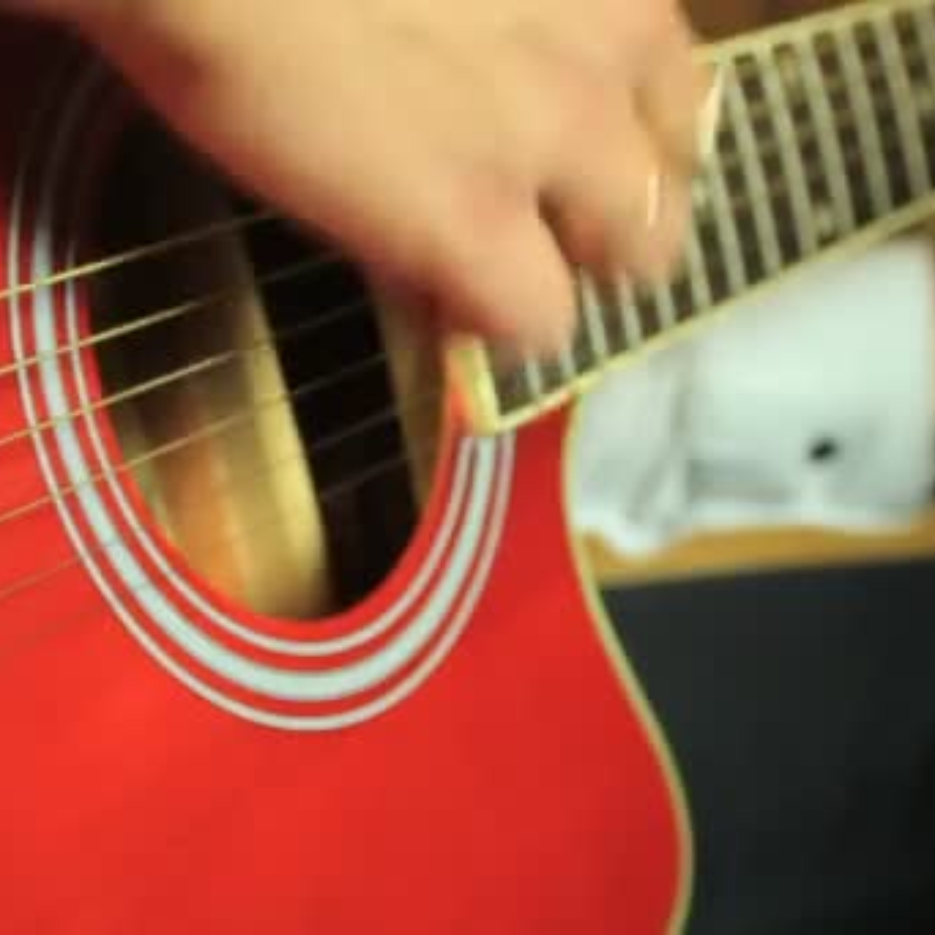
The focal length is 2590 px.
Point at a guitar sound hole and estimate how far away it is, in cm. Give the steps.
Pixel: (255, 389)
Opposite edges: (124, 132), (359, 597)
Apparent size = sqrt((359 - 124)^2 + (597 - 132)^2) = 521 px
Physical size ≈ 10.5 cm
Depth = focal length * physical size / apparent size = 2590 * 10.5 / 521 = 52.2 cm
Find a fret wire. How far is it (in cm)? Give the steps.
Pixel: (753, 173)
Opposite edges: (734, 69), (775, 269)
Apparent size = sqrt((775 - 734)^2 + (269 - 69)^2) = 204 px
Physical size ≈ 4.7 cm
Depth = focal length * physical size / apparent size = 2590 * 4.7 / 204 = 59.7 cm
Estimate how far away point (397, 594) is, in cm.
54.5
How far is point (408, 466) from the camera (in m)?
0.555
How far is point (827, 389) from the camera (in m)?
0.749
